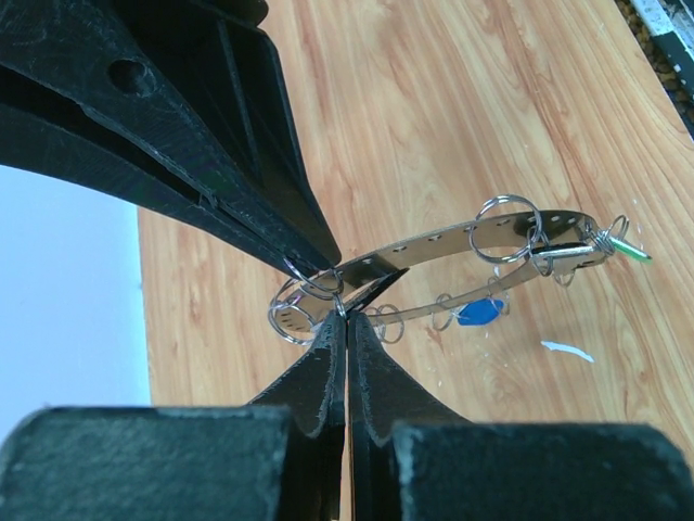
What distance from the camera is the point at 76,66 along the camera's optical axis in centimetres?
9.7

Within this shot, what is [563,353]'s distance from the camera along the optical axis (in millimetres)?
300

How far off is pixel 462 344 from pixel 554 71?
0.21 m

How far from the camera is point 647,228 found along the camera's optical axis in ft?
0.90

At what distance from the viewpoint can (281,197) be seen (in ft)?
0.46

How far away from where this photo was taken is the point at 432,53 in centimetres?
40.2

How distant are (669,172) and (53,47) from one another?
30.5cm

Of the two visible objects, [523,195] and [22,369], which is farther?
[22,369]

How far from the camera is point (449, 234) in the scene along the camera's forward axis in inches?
5.94

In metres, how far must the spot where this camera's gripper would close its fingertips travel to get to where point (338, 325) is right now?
0.02

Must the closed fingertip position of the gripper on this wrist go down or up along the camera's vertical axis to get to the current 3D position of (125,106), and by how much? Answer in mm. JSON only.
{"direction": "up", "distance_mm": 53}

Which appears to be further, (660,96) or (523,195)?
(523,195)

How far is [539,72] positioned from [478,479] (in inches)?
14.22

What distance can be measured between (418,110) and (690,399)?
287 mm

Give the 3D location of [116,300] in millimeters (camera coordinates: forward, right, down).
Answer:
(743, -364, 63)

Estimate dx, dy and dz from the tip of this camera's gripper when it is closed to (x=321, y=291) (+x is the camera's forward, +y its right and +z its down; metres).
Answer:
(0.009, -0.009, -0.008)

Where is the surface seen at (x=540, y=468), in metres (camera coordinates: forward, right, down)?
(0.031, 0.013, 0.014)

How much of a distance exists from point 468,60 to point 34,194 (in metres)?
0.68

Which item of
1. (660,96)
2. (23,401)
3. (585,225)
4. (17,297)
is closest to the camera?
(585,225)

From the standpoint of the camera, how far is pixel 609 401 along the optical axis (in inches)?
10.92

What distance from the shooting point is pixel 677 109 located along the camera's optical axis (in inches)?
10.76

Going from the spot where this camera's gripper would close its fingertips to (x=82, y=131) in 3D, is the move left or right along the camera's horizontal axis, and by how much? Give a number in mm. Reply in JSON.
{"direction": "left", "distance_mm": 63}

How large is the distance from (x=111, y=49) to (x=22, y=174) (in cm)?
77.7

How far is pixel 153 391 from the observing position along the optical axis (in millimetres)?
687

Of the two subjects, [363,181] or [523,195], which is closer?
[523,195]

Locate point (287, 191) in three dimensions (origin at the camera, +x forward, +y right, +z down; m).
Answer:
(0.146, -0.018, -0.021)

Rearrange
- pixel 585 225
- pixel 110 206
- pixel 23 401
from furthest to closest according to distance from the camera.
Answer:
pixel 110 206
pixel 23 401
pixel 585 225
